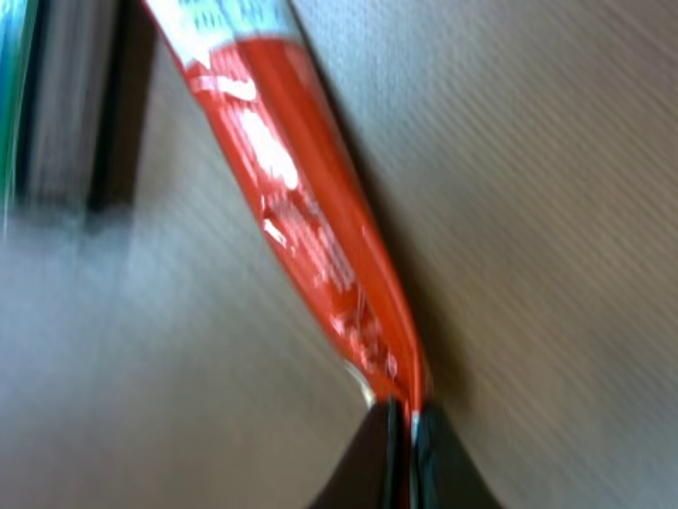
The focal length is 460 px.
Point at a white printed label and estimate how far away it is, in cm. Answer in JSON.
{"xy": [204, 26], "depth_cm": 10.1}
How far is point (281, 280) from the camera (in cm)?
11.8
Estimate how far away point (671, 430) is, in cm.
10.5
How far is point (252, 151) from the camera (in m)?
0.101
